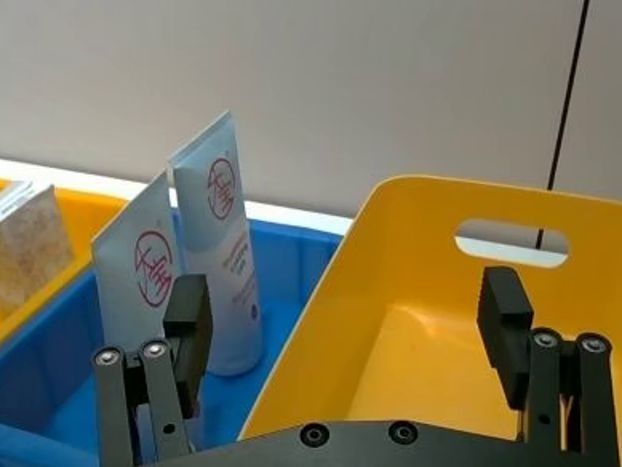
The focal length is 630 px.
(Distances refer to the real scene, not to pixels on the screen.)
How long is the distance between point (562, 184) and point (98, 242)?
15.74 inches

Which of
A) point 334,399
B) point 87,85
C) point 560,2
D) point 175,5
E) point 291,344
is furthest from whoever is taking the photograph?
point 87,85

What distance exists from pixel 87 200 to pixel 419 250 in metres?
0.275

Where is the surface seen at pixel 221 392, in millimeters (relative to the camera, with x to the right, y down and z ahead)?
(-61, 108, 428)

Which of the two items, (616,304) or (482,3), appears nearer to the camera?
(616,304)

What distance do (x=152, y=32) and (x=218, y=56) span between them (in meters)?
0.068

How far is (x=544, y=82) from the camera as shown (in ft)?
1.585

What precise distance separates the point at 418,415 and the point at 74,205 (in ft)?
1.064

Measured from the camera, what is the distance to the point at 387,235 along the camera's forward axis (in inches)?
17.72

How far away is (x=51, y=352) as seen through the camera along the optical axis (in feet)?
1.313

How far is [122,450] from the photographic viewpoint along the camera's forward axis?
13.8cm

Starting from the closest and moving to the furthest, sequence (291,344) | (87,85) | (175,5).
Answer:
(291,344) < (175,5) < (87,85)

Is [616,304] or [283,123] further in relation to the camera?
[283,123]

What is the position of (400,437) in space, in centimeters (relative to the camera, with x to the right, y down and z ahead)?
(1.8, 4.0, 12.3)

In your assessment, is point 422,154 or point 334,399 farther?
point 422,154

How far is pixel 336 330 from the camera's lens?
0.378 meters

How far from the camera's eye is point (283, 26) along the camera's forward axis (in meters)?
0.534

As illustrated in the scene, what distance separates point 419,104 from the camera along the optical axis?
53.2cm

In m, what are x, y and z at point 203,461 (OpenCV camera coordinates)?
(-0.020, 0.043, 0.120)

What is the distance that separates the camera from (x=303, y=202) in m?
0.644

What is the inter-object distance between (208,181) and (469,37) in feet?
0.826

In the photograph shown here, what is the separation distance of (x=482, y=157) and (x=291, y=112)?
177 mm

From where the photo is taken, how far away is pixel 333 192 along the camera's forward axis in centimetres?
62.1
